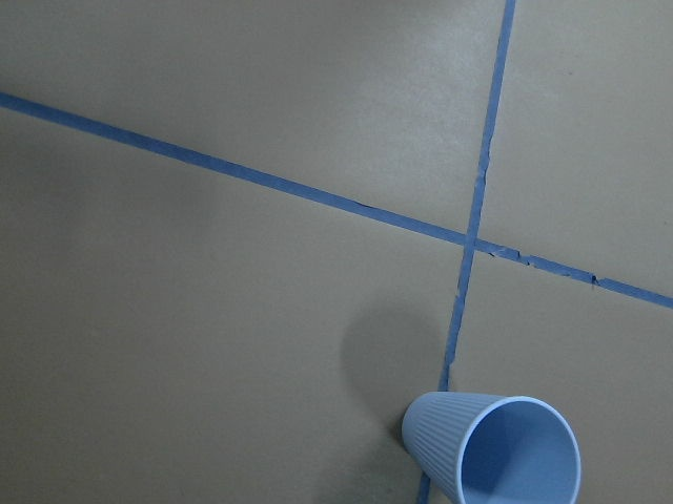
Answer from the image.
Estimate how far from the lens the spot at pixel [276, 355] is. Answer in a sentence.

It's roughly 35.5 cm from the lens.

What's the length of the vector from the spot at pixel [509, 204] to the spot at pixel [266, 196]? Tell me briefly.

Roughly 20.9 cm in a straight line.

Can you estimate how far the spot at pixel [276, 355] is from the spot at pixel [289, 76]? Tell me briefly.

Close to 21.5 cm.

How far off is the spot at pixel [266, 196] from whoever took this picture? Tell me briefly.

Looks like 36.7 cm.

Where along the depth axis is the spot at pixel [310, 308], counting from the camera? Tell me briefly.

Looks like 36.6 cm.

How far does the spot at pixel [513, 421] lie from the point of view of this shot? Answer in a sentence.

The camera is 32.9 cm from the spot at pixel [513, 421].

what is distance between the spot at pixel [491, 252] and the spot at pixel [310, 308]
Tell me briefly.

~16.2 cm

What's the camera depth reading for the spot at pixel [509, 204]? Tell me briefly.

About 42.2 cm.

